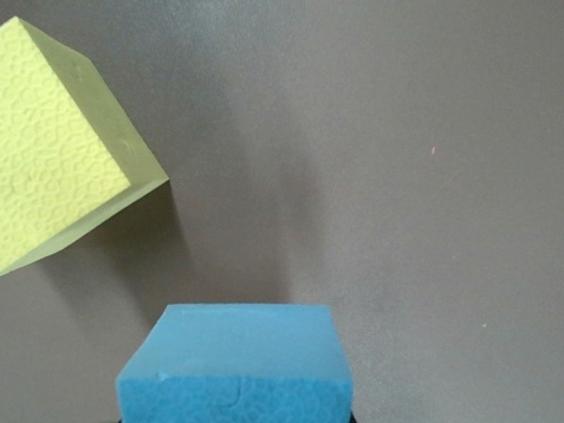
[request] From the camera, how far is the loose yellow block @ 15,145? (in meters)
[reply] 0.14 meters
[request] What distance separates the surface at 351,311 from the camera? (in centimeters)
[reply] 22 centimeters
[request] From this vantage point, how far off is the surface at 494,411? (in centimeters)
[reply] 23 centimeters
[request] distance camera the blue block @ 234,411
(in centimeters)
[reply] 11 centimeters
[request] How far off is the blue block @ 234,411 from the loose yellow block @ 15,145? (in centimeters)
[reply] 10 centimeters
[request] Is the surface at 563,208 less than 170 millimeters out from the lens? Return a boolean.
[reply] False
